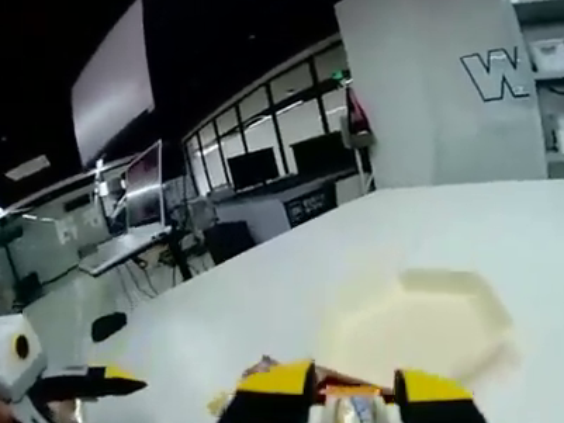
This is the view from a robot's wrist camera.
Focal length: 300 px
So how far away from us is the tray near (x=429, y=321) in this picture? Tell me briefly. The camera is separated from the tray near (x=429, y=321) by 28.2 centimeters.
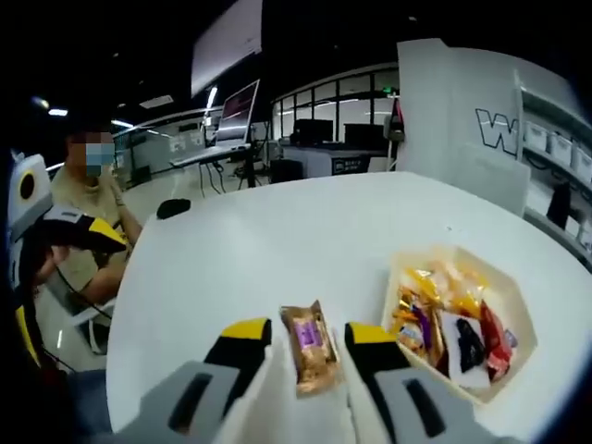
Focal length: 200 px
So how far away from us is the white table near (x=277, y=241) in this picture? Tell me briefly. The camera is separated from the white table near (x=277, y=241) by 30.1 centimeters.
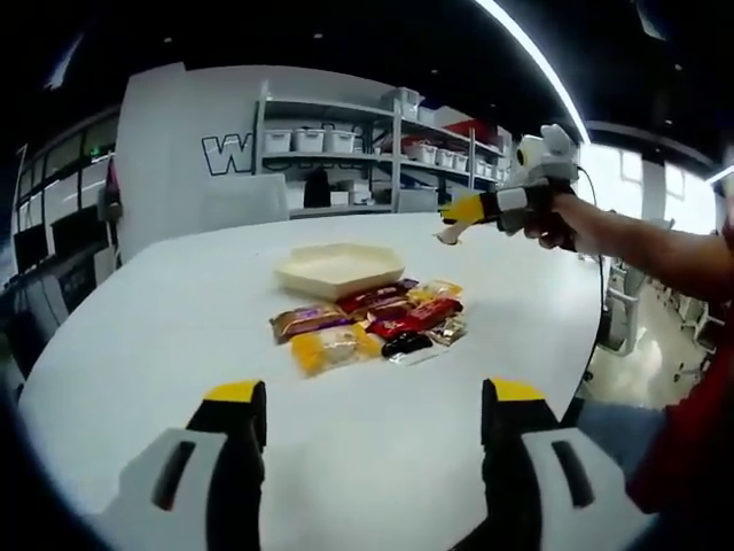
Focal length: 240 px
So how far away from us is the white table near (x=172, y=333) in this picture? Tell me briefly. The camera is separated from the white table near (x=172, y=333) by 21.8 centimeters.
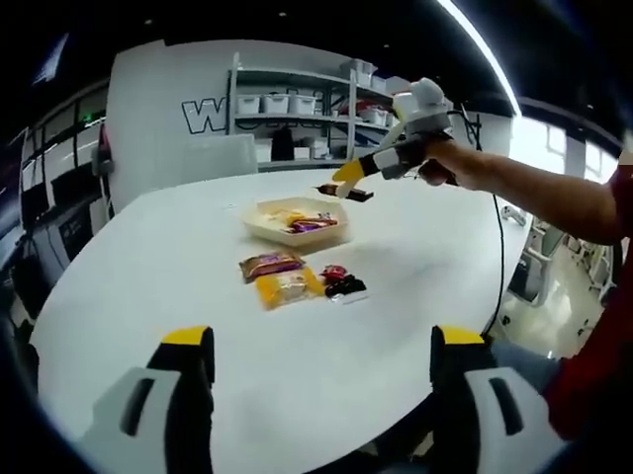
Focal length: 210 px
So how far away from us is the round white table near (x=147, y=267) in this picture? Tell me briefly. The camera is separated from the round white table near (x=147, y=267) by 26.7 centimeters.
